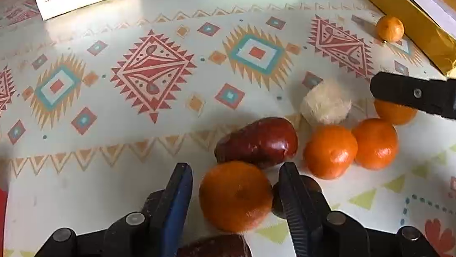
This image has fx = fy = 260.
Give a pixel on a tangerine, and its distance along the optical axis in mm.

(234, 197), 110 millimeters

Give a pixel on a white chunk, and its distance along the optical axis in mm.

(326, 100), 152 millimeters

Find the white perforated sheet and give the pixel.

white perforated sheet not found

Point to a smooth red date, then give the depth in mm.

(258, 142), 136 millimeters

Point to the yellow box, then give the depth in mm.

(415, 30), 254 millimeters

